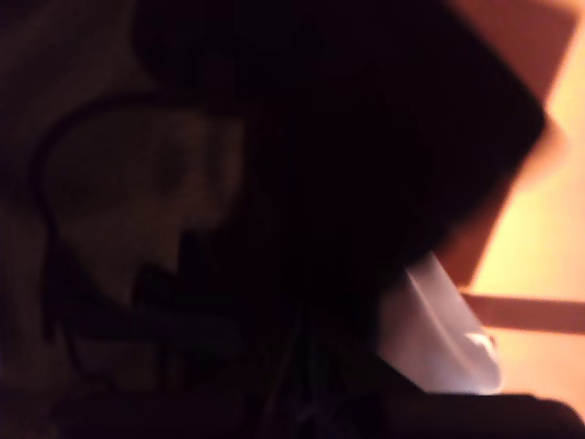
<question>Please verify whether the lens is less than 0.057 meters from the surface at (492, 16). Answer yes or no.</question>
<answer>no</answer>
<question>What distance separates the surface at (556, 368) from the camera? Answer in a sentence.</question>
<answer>From the look of it, the surface at (556, 368) is 0.136 meters from the camera.</answer>
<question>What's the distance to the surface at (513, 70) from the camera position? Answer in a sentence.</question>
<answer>The distance from the camera to the surface at (513, 70) is 0.122 meters.</answer>
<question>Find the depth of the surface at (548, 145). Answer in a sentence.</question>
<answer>The z-distance from the camera to the surface at (548, 145) is 0.123 meters.</answer>
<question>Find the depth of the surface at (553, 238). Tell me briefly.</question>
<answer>The surface at (553, 238) sits 0.128 meters from the camera.</answer>
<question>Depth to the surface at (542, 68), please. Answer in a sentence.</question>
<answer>From the lens, the surface at (542, 68) is about 0.118 meters away.</answer>
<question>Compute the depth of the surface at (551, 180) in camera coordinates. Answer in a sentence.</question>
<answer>Measured from the camera, the surface at (551, 180) is 0.124 meters away.</answer>
